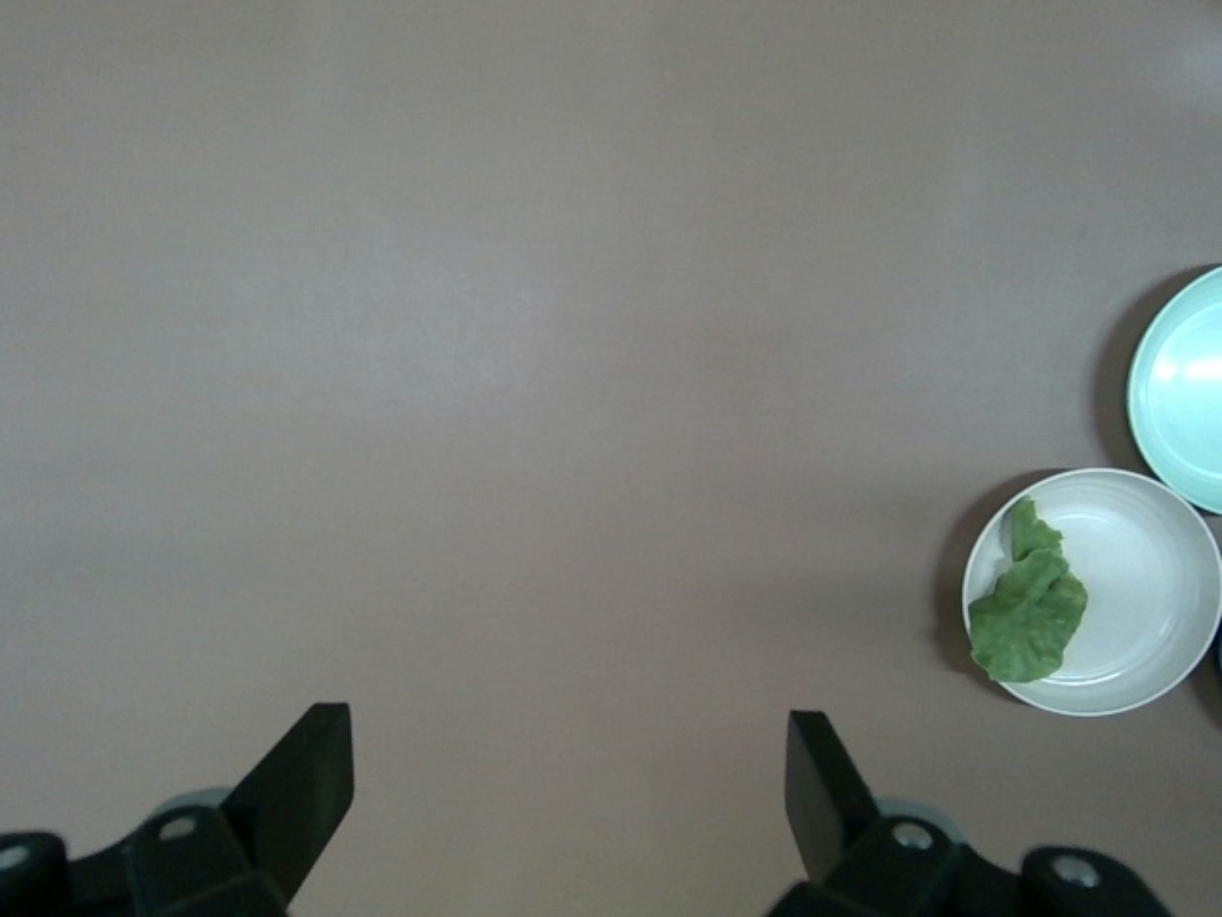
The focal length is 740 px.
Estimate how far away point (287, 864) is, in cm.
12.4
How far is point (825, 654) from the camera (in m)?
0.61
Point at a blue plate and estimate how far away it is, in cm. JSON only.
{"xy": [1177, 363], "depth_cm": 56.5}
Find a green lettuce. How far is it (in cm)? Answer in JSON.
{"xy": [1024, 621], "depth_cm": 57.6}
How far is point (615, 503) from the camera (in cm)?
60.8
